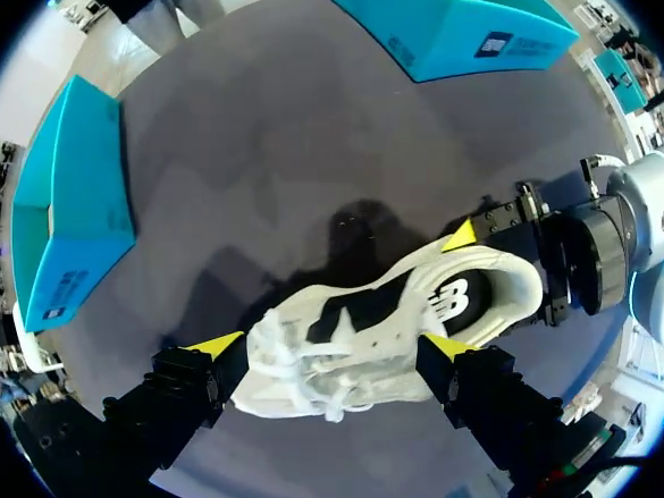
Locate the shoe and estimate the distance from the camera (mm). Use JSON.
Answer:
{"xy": [381, 331], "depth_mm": 143}

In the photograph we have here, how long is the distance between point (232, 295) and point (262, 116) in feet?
0.67

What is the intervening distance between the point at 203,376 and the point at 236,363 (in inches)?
1.14

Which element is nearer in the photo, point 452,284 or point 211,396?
point 211,396

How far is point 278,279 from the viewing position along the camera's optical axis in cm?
23.7

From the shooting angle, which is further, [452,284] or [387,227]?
[387,227]

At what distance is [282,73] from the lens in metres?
0.24

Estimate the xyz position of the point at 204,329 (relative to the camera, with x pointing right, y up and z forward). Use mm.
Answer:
(-147, -94, 240)

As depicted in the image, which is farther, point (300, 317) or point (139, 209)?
point (139, 209)

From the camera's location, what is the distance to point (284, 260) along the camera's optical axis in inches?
9.32

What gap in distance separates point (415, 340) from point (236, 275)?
187 millimetres

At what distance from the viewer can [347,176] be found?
23.5cm

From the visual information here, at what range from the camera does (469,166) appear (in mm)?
230

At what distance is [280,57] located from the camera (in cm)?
23.7

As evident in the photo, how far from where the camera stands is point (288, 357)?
0.16 m

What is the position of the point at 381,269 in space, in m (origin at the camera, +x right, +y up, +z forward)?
(0.049, -0.020, 0.234)

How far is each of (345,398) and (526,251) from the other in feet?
0.87

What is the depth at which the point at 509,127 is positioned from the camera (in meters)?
0.23
